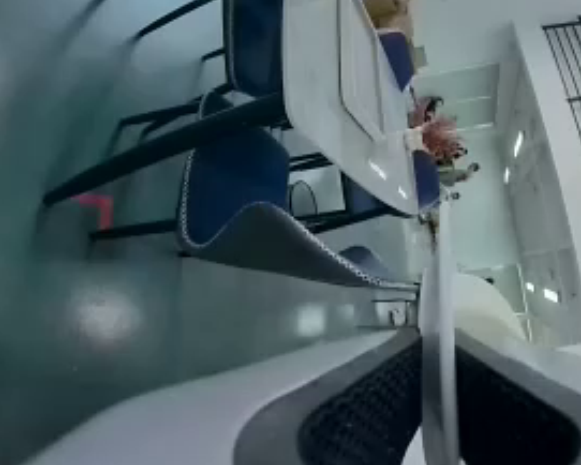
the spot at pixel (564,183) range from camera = 316.2 centimetres.
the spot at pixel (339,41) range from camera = 66.0 centimetres.
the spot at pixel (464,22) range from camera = 377.1 centimetres.
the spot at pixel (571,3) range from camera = 275.1 centimetres.
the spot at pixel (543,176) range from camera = 373.8 centimetres.
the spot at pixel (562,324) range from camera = 378.6 centimetres.
